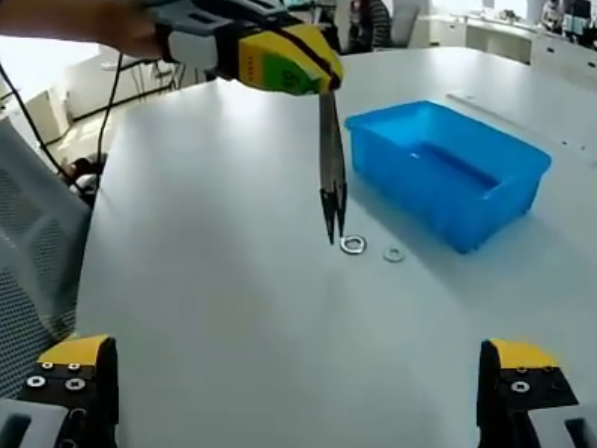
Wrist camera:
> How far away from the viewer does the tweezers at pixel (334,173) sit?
18 cm
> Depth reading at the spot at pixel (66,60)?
303 cm
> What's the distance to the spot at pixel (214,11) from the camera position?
17 cm
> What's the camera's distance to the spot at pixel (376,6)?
183 cm
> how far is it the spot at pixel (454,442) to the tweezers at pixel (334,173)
16 cm
